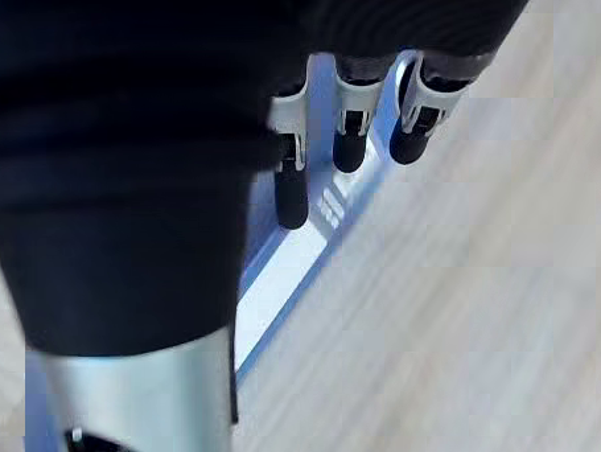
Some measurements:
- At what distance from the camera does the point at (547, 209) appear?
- 152mm
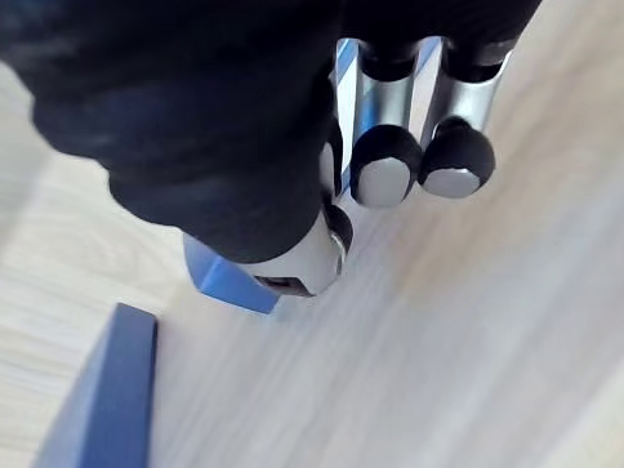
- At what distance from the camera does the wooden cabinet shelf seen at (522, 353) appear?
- 106mm
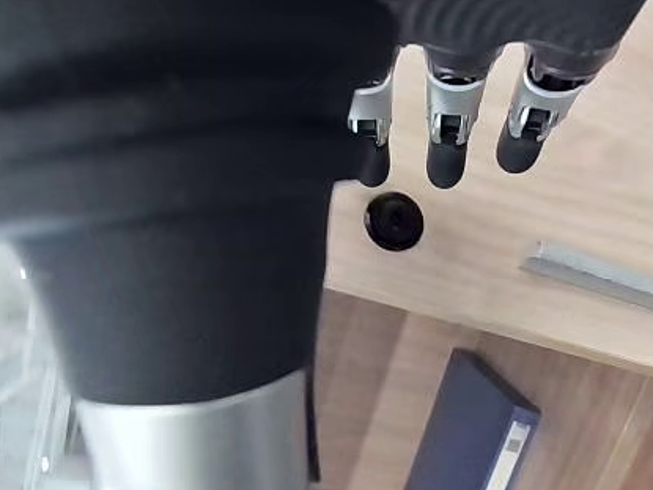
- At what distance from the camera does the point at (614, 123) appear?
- 338mm
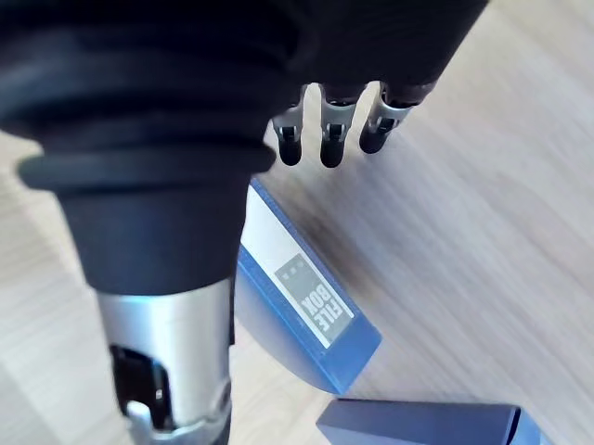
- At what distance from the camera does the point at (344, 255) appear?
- 214mm
